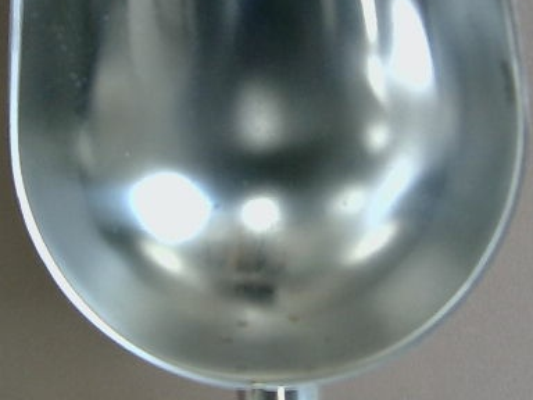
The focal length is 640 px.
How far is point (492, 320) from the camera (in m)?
0.174
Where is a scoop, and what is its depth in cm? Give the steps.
Location: (269, 93)
Edges: (11, 111), (523, 111)
Size in the image = 523 - 11 = 512 px
Physical size ~ 11.7 cm
Distance from the camera = focal length * physical size / size in the image = 640 * 11.7 / 512 = 14.6 cm
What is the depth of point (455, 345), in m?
0.177
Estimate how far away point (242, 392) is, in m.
0.144
